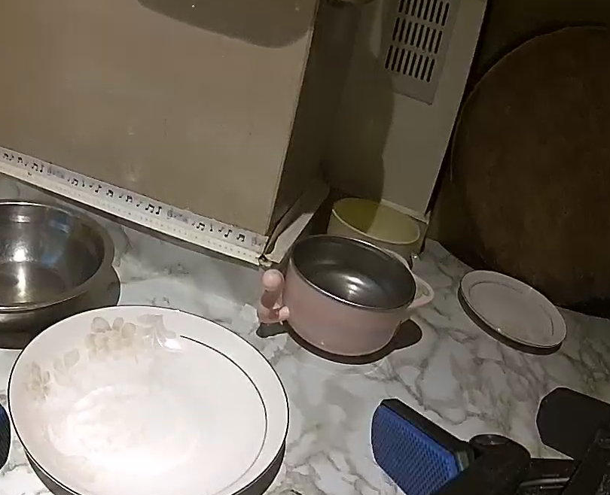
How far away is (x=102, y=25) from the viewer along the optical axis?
49.4 centimetres

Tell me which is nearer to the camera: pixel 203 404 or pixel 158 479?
pixel 158 479

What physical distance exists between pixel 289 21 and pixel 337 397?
32.7cm

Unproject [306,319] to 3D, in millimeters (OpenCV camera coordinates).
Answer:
(2, 65, 512)

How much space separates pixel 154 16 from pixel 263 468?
1.304 feet

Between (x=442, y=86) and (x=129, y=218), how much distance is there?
1.350 ft

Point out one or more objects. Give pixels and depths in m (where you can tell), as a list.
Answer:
- steel bowl (12, 259): 0.523 m
- small white plate (510, 308): 0.703 m
- large white deep plate (149, 410): 0.404 m
- cream bowl (375, 225)

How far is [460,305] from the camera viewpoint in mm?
688

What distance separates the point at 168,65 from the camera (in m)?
0.50

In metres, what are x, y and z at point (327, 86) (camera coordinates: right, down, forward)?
(0.028, -0.172, 0.591)

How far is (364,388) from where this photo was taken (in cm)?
50.9

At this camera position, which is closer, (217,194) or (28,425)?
(28,425)

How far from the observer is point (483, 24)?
0.63m

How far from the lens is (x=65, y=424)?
361mm

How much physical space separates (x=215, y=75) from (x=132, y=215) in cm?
17.2

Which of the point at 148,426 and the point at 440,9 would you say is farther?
the point at 440,9

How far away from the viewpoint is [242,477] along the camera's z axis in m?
0.35

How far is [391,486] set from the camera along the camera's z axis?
41.4cm
